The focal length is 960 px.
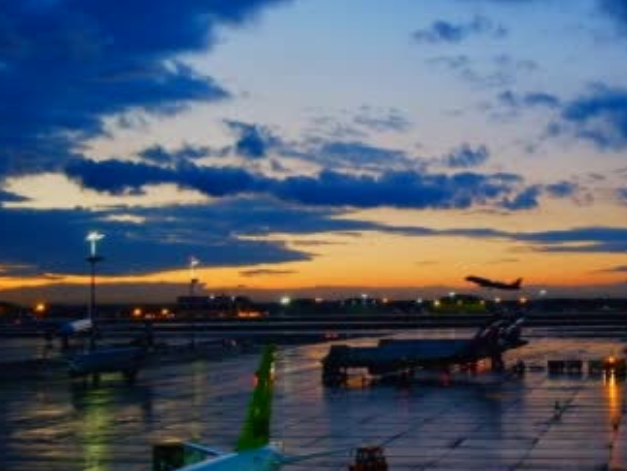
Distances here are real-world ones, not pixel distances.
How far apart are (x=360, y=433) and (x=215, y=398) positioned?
77.5ft

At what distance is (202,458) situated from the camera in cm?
3217

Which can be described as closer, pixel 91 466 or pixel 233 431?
pixel 91 466

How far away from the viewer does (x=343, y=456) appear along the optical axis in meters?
45.7

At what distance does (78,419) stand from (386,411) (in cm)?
1998

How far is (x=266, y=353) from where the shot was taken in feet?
109

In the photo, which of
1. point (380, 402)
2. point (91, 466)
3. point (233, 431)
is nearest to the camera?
point (91, 466)

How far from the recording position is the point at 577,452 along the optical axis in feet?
146

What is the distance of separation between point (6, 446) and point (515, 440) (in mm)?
26561

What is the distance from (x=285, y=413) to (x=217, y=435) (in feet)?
37.3

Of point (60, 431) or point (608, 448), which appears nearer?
point (608, 448)

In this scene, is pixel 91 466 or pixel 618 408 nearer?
pixel 91 466

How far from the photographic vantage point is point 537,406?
6431 centimetres

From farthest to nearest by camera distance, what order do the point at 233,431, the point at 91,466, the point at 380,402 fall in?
the point at 380,402, the point at 233,431, the point at 91,466

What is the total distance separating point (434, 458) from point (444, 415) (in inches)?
658

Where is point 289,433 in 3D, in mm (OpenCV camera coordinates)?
(-1375, 11396, 55751)

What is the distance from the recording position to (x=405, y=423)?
57562 mm

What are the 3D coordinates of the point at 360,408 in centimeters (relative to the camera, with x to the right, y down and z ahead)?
(332, 1200, 6703)

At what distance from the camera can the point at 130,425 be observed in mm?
59276

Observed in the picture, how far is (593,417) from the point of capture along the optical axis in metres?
57.2

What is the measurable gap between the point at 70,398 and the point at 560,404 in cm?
3781

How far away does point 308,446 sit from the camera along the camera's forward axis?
49812 millimetres

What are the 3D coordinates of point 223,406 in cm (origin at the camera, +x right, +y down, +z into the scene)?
(-641, 1220, 6940)
